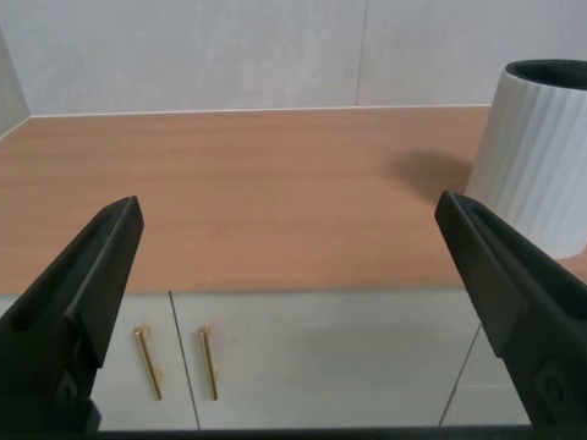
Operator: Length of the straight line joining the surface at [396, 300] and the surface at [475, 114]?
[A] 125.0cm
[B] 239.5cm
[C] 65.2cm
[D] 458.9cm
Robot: [C]
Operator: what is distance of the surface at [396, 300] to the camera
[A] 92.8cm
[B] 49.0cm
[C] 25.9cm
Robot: [B]
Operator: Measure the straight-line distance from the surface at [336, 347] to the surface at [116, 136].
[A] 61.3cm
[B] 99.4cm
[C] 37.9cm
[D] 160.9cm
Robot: [A]
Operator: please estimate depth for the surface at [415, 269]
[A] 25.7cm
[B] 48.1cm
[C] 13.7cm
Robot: [B]
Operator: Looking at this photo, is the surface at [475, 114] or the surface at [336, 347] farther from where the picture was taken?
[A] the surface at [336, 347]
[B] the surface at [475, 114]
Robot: [B]
